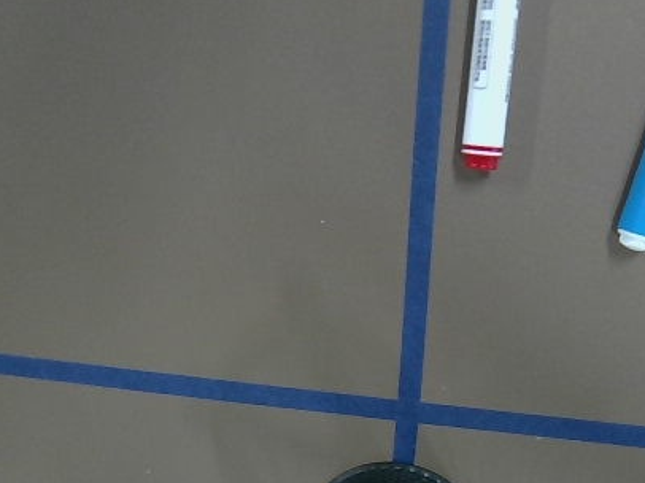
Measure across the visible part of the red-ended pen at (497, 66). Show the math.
Real size ~ 1.5 cm
Opposite edges: (471, 64), (512, 68)
Size in the image = sqrt((512 - 471)**2 + (68 - 64)**2) = 41 px
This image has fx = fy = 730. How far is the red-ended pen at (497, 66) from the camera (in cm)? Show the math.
Depth = focal length * real size / size in the image = 730 * 1.5 / 41 = 26.7 cm
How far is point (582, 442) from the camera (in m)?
0.32
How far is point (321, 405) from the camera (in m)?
0.32
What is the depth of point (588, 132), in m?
0.28
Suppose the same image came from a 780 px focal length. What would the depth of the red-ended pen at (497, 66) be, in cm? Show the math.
Depth = focal length * real size / size in the image = 780 * 1.5 / 41 = 28.5 cm
